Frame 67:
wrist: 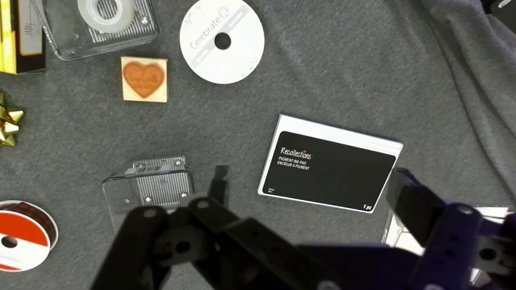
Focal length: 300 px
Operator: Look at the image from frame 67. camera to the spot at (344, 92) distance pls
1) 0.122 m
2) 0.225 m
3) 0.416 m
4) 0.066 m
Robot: 3
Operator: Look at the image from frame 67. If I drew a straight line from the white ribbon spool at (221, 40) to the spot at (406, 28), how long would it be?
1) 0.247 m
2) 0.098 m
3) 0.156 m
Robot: 1
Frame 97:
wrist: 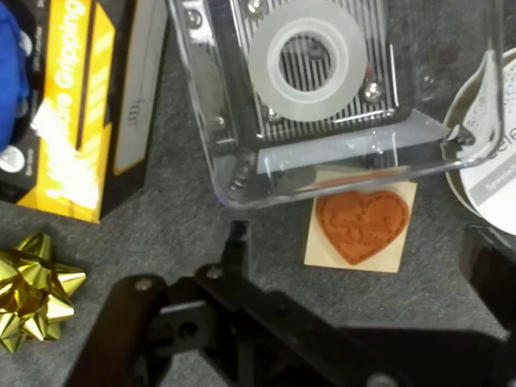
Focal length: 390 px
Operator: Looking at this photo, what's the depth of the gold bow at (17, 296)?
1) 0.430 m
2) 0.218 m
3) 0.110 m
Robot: 2
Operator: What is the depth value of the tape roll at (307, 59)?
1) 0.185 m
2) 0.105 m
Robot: 1
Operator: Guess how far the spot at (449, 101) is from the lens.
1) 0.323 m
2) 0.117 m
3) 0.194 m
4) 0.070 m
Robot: 3
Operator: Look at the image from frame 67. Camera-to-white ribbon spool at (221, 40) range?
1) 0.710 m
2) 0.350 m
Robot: 2
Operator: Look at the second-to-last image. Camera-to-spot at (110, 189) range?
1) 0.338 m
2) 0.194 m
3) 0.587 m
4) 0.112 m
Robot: 1
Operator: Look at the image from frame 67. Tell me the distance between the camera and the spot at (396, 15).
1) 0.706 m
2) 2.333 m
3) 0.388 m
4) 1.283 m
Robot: 3
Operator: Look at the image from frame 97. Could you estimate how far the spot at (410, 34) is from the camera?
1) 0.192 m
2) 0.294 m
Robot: 1
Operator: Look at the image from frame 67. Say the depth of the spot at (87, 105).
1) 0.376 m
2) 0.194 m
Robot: 1
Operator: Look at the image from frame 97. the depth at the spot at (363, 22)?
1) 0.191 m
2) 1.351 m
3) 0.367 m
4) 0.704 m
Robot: 1
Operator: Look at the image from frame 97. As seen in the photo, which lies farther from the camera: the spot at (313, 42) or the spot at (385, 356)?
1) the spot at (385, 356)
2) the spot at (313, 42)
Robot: 2
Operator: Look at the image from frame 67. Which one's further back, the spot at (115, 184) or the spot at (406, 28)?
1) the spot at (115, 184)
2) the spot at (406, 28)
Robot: 2
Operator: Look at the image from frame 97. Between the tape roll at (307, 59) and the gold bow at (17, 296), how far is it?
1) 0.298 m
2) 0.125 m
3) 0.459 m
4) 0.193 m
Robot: 4
